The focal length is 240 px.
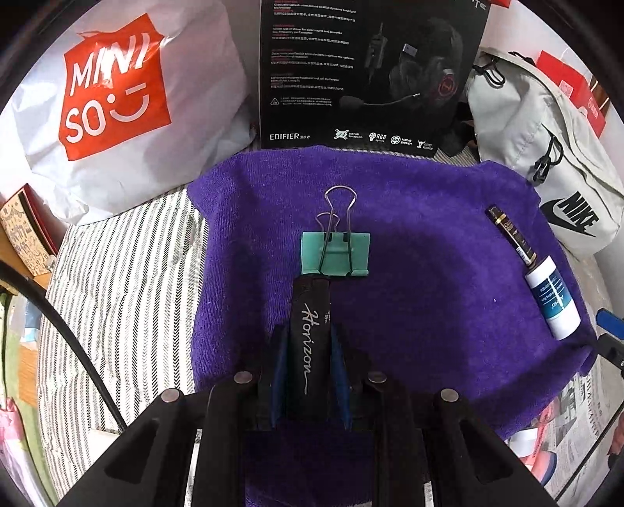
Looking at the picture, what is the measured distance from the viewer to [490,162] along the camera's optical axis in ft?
0.662

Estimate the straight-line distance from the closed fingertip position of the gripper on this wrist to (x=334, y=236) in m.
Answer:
0.057

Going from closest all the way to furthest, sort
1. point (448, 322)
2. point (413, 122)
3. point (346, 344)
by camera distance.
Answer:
point (346, 344) < point (448, 322) < point (413, 122)

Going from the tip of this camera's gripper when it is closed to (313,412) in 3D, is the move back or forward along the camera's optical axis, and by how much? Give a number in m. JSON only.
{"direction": "back", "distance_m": 0.031}

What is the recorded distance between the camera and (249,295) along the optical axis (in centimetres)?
12.6

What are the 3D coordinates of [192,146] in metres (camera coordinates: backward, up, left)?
(-0.151, 0.096, 0.089)

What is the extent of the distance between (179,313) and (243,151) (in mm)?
168

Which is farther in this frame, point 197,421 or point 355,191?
point 355,191

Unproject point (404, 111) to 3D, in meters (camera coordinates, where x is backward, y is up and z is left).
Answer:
(-0.190, 0.163, -0.098)

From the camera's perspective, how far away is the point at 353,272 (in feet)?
0.474

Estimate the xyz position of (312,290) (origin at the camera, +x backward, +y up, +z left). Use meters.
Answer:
(-0.129, -0.010, -0.002)

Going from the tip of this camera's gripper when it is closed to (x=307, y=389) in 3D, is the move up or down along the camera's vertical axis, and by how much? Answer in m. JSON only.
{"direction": "down", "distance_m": 0.022}

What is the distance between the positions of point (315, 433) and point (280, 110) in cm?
24.2

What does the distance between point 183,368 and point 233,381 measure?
0.205 feet

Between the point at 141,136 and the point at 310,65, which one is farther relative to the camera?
the point at 310,65

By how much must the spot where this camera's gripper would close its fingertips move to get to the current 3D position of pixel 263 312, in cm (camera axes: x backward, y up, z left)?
(0.0, 1.1, 2.5)

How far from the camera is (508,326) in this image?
13.7cm

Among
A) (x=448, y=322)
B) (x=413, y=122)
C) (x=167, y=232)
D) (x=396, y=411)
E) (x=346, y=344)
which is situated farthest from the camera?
(x=413, y=122)

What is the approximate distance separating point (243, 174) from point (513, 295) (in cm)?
23.9

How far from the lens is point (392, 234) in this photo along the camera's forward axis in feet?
0.553

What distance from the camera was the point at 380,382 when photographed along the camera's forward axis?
0.245ft

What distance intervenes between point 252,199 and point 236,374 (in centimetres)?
11.3

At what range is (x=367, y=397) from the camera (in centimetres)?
7.3

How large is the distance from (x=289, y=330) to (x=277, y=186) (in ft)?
0.328

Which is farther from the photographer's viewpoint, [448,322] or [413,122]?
[413,122]

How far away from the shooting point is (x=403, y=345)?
0.129 meters

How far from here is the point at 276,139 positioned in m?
0.208
